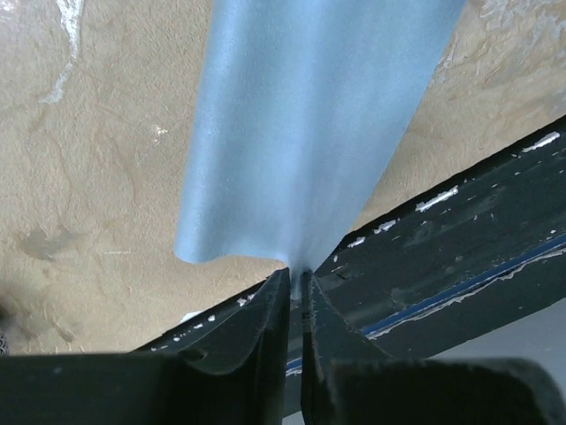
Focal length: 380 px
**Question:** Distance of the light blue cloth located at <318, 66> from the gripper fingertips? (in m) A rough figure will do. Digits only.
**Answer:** 0.08

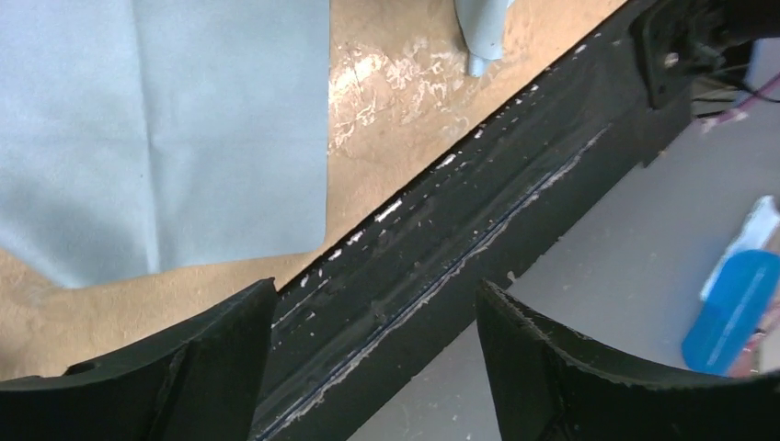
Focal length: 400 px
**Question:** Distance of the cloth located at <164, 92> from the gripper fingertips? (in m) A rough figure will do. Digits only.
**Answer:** 0.11

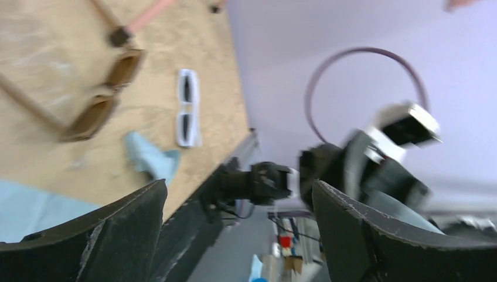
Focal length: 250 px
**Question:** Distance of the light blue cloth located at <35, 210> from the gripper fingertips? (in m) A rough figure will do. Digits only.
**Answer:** 0.21

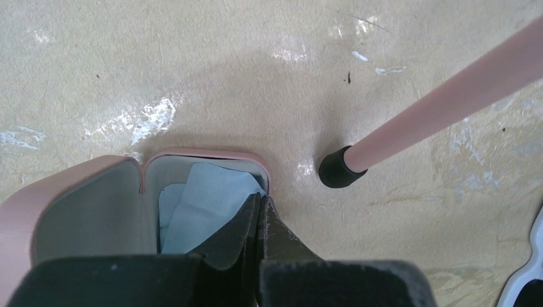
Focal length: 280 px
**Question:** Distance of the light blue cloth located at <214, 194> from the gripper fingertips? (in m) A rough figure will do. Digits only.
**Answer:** 0.03

